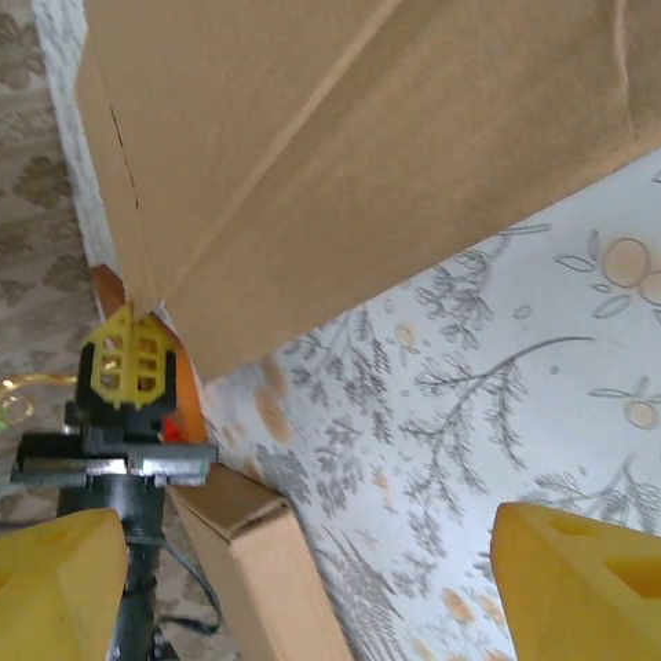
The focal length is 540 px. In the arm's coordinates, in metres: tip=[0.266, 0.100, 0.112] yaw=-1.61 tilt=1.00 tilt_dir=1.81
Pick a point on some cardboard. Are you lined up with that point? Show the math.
Cardboard: at (241, 529)
Spot straight below the gripper: (630, 329)
Gap right in the image ~ -0.161 m
Gap up in the image ~ -0.262 m
Image right, in the arm's axes = (cos(yaw), sin(yaw)) = (cos(-1.61), sin(-1.61)) = (-0.039, -0.999)
Image up, in the arm's axes = (-sin(yaw), cos(yaw)) = (0.999, -0.039)
Move = gap right * image right + gap up * image up = -0.161 * (-0.039, -0.999) + (-0.262) * (0.999, -0.039) = (-0.255, 0.171) m
Goal = tip + move = (0.266, 0.100) + (-0.255, 0.171) = (0.011, 0.271) m
Length of the move = sqrt((-0.255)**2 + 0.171**2) = 0.307 m
Lined up (within 0.02 m)? 0.307 >= 0.02, so no
